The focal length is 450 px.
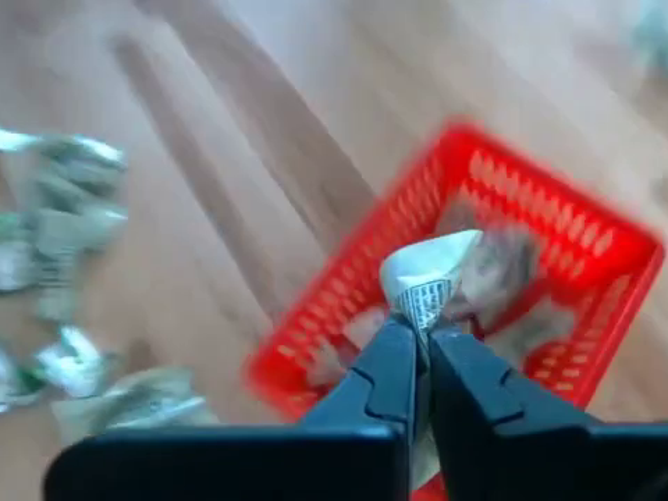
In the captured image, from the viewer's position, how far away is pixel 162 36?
0.331 metres

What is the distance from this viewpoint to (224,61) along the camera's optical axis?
31.8 cm

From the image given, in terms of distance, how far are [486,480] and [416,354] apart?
2.9cm

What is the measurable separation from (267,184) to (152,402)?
13.3cm

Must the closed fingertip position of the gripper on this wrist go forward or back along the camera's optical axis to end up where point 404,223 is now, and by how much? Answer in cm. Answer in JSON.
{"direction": "forward", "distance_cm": 12.0}

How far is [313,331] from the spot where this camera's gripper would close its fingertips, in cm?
10.5

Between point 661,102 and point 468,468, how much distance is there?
31.4cm

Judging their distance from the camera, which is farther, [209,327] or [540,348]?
[209,327]

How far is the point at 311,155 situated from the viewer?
28.3 cm

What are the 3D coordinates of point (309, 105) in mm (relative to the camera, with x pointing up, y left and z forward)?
(95, 15, 298)

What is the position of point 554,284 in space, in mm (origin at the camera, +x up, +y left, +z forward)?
(-18, -118, 231)

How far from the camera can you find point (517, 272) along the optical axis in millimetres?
221

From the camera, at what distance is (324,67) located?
309 mm

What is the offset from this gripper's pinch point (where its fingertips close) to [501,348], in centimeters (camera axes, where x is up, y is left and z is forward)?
(-3.0, -6.2, 11.1)

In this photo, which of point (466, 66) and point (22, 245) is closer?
point (22, 245)

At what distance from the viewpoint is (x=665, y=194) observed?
25.2 cm

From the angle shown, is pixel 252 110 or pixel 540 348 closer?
pixel 540 348

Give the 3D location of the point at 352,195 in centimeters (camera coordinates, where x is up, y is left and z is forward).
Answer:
(3.3, -1.2, 27.0)

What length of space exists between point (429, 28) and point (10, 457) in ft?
1.141

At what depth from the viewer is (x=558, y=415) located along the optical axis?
57mm

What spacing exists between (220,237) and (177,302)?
43mm

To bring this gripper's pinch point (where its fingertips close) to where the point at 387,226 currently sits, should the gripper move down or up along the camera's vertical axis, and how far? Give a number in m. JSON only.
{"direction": "up", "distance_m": 0.030}

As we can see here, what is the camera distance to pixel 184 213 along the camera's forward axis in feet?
0.901

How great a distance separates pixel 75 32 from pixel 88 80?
4.7 centimetres

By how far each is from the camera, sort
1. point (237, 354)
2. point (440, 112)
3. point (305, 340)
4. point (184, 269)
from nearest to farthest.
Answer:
point (305, 340), point (237, 354), point (184, 269), point (440, 112)

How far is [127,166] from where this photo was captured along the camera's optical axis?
0.291 m

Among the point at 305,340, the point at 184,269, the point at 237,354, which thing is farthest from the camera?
the point at 184,269
